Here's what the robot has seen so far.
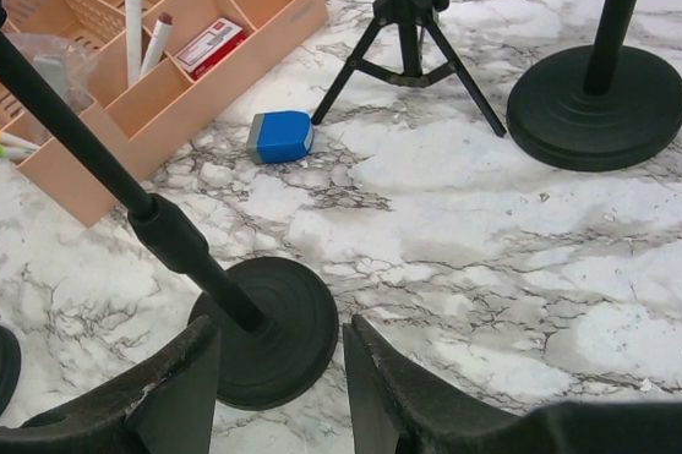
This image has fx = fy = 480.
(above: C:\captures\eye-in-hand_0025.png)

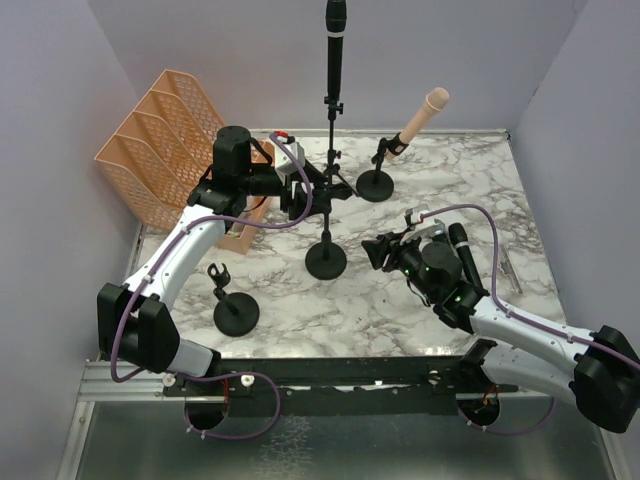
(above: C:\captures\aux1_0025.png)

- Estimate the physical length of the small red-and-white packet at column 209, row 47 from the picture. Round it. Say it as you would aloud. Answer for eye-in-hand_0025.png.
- seven centimetres
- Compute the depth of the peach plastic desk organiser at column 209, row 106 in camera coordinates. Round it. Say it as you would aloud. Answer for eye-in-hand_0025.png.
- forty-six centimetres
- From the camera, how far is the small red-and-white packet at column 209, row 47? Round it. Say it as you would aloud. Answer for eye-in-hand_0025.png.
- forty-six centimetres
